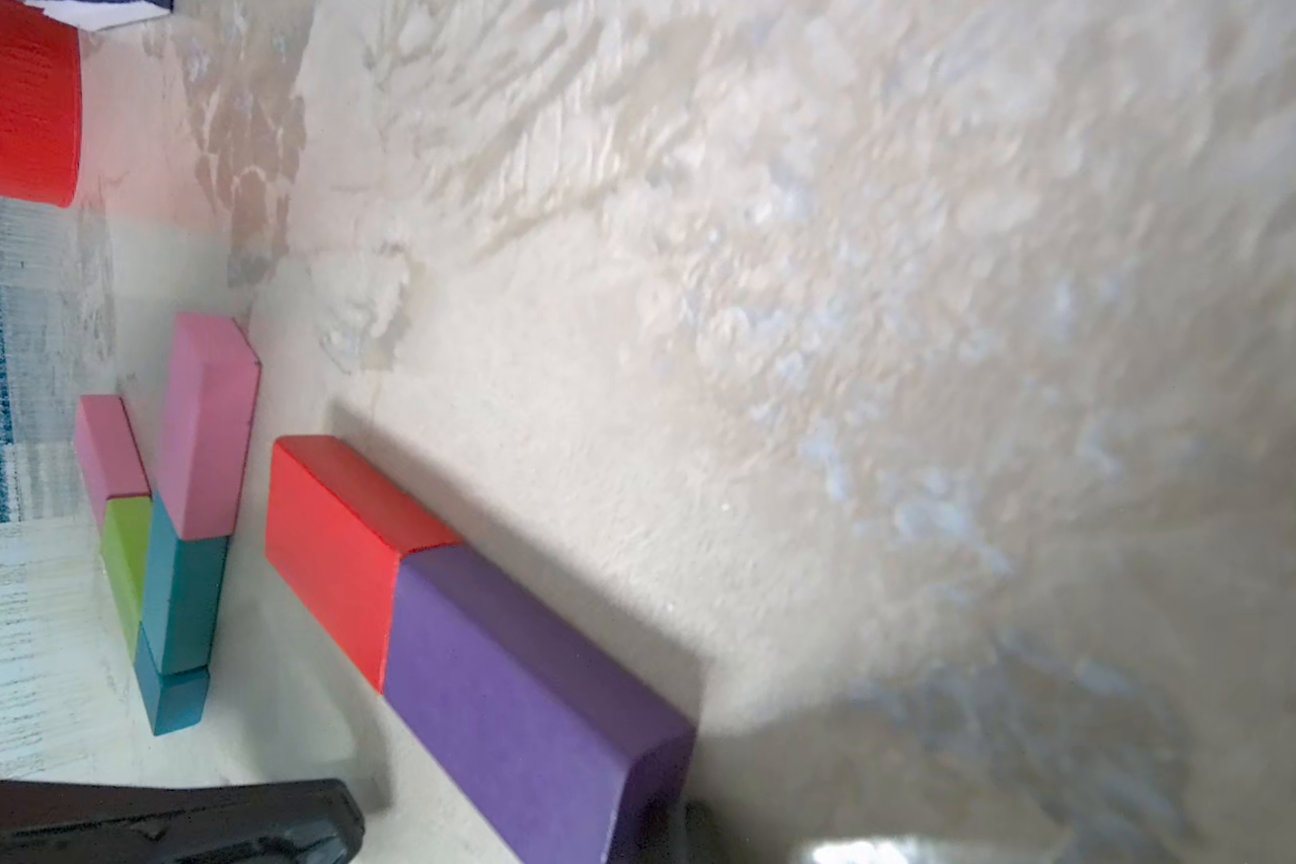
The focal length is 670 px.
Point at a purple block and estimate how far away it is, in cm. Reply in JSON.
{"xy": [549, 734], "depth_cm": 9.7}
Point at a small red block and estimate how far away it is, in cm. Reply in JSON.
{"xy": [345, 527], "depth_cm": 13.5}
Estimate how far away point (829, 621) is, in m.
0.084
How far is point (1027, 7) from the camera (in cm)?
6.6
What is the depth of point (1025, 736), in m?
0.070
